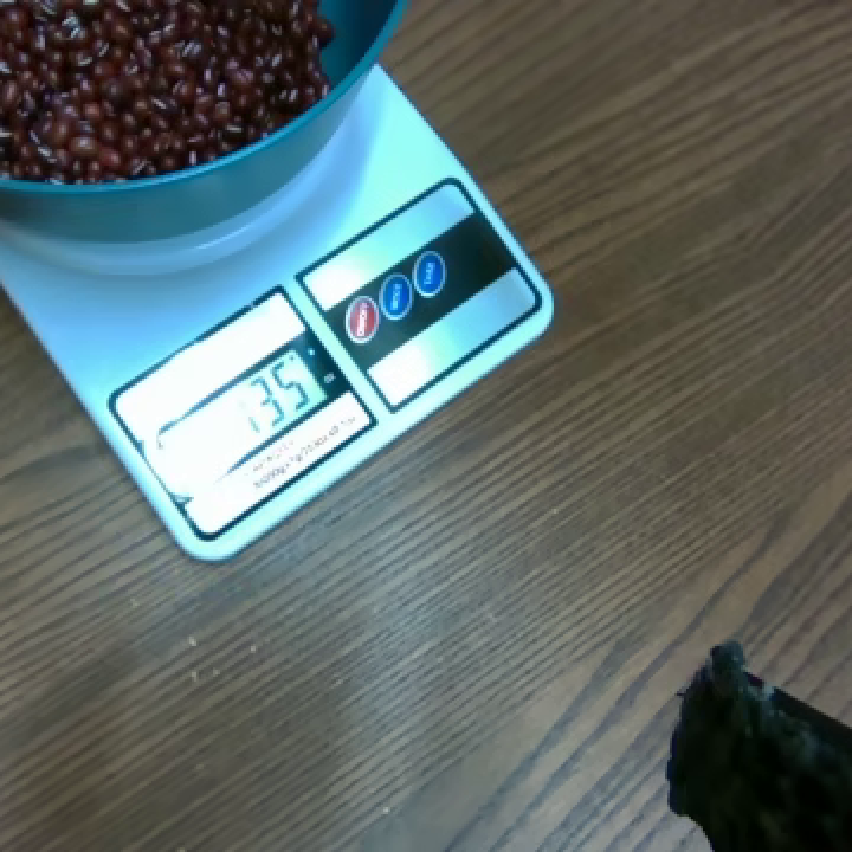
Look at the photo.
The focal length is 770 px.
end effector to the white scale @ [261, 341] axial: 165 mm
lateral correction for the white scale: 22 mm to the left
